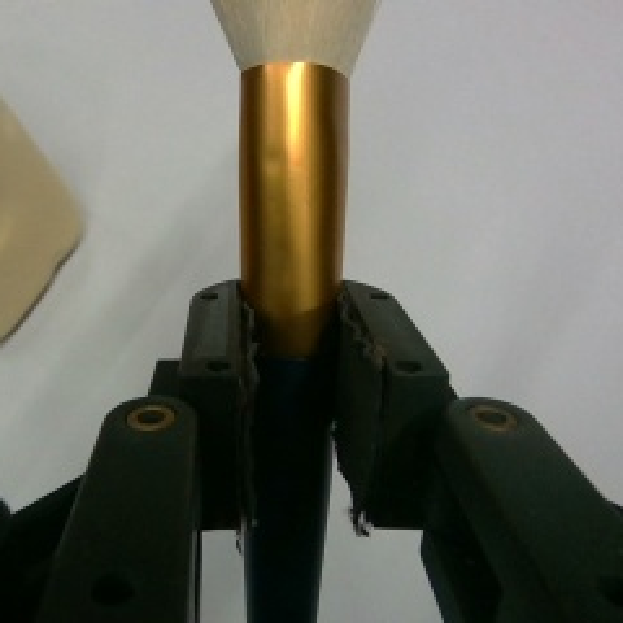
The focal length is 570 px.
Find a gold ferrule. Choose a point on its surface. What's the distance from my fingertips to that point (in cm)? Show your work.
Where the fingertips would meet: pixel (284, 349), depth ≈ 11.4 cm
Gold ferrule: pixel (292, 92), depth ≈ 7.9 cm
Forward = object depth - fingertip depth = 7.9 - 11.4 = -3.5 cm
Right of the fingertips ≈ -0.2 cm
Down from the fingertips ≈ -3.8 cm
Total distance = √(forward² + right² + down²) = √((-3.5)² + (-0.2)² + (-3.8)²) = 5.2 cm
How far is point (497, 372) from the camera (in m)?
0.21
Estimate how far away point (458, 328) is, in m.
0.22
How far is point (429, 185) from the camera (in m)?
0.24
